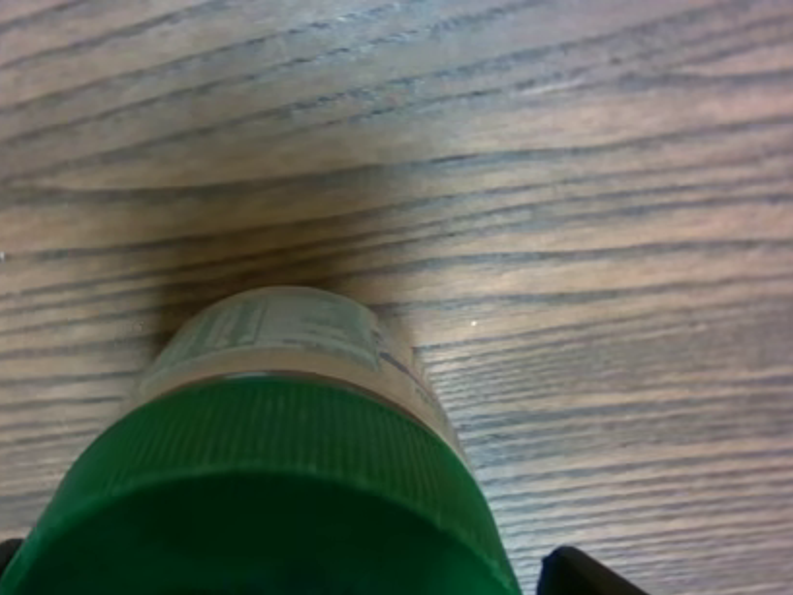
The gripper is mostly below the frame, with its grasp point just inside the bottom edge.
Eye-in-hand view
Determine the left-right offset of the green ribbed lid at (262, 555) from the fingertips. 0.4 centimeters left.
